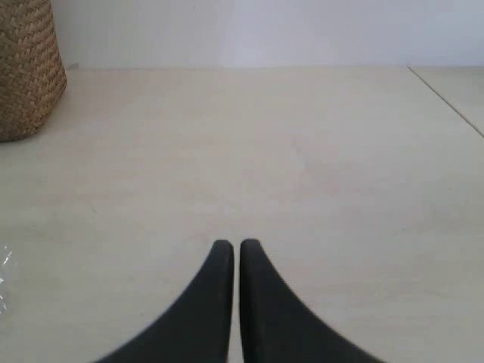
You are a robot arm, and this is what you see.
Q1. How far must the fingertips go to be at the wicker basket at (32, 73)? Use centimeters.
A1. 43.0 cm.

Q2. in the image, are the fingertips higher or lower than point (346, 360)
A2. Higher.

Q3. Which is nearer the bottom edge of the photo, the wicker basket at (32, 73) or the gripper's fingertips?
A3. The gripper's fingertips.

